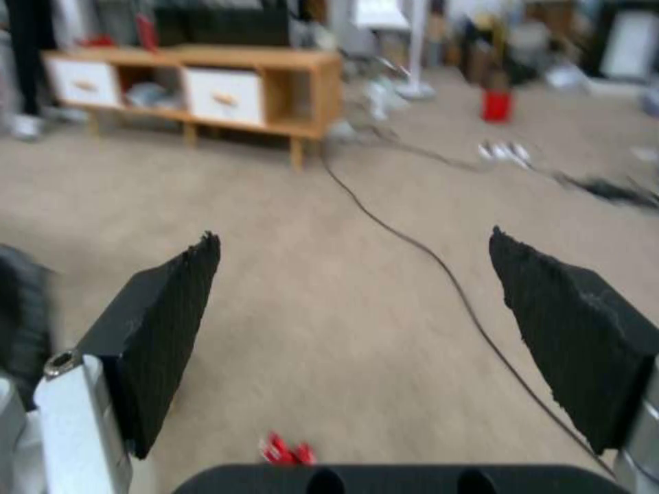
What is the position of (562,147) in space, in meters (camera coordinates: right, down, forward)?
(1.290, -0.426, 1.852)

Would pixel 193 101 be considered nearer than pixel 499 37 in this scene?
Yes

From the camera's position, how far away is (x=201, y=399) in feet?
2.512

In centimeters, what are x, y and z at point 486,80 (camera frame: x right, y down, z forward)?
(99.7, -81.0, 213.5)

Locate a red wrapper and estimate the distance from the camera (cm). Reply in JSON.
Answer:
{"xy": [287, 450], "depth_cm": 63.7}

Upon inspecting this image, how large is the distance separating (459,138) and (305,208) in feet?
3.650

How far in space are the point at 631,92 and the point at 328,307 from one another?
2977mm

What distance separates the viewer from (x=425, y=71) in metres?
3.455

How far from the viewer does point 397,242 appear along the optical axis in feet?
3.988

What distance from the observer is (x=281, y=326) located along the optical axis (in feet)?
3.025

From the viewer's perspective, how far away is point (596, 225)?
1.280 m

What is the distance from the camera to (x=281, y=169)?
1692 millimetres

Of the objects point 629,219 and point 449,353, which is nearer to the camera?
point 449,353

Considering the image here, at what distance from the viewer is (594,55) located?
2.710 meters

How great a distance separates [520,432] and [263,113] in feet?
4.623

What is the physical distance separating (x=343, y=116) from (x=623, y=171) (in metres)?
1.545

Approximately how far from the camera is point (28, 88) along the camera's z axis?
2027 millimetres

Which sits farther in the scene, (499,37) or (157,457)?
(499,37)
